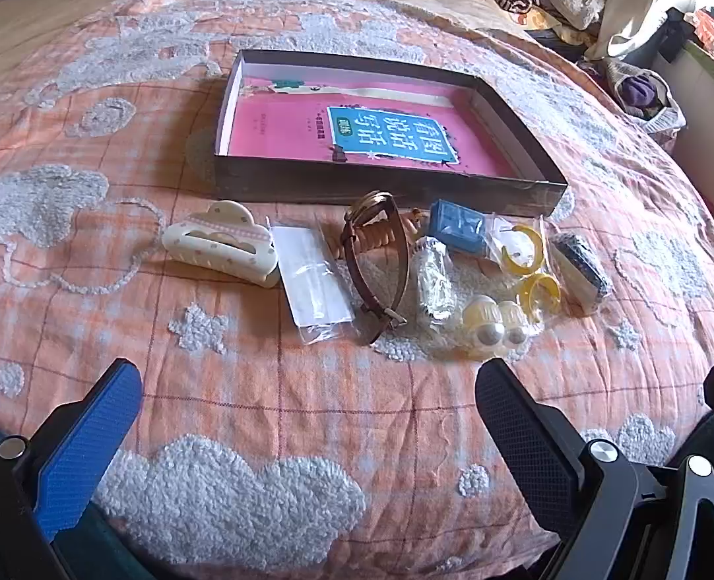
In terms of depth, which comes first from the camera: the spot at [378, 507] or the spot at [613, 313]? the spot at [378, 507]
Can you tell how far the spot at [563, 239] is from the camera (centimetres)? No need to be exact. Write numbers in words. thirty-two centimetres
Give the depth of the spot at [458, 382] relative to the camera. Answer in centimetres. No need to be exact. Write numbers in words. twenty-five centimetres
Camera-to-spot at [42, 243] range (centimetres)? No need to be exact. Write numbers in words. twenty-three centimetres
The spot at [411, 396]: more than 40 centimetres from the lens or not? no
